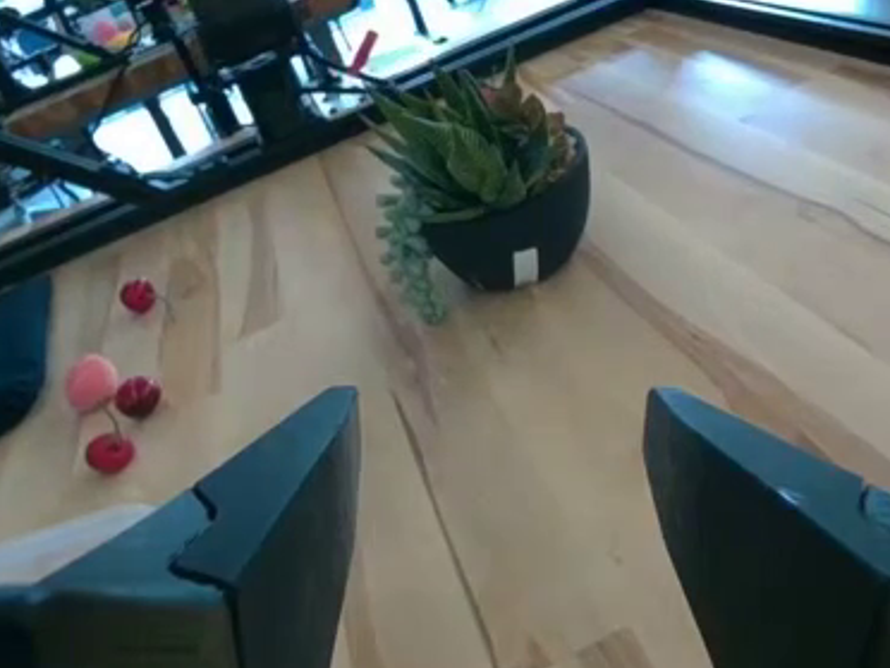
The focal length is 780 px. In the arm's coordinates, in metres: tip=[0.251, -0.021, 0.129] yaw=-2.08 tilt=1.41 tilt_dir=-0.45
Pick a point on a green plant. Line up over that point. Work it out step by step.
Green plant: pixel (489, 159)
Where the gripper would land: below the image
Offset right in the image ~ -0.013 m
Offset up in the image ~ 0.255 m
Image right, in the arm's axes = (cos(yaw), sin(yaw)) = (cos(-2.08), sin(-2.08)) = (-0.487, -0.873)
Image up, in the arm's axes = (-sin(yaw), cos(yaw)) = (0.873, -0.487)
Move = offset right * image right + offset up * image up = -0.013 * (-0.487, -0.873) + 0.255 * (0.873, -0.487) = (0.229, -0.113) m
New position = tip + move = (0.251, -0.021) + (0.229, -0.113) = (0.480, -0.134) m
Distance to move = sqrt(0.229**2 + (-0.113)**2) = 0.255 m
Lined up before the move (within 0.02 m)? 0.255 >= 0.02, so no
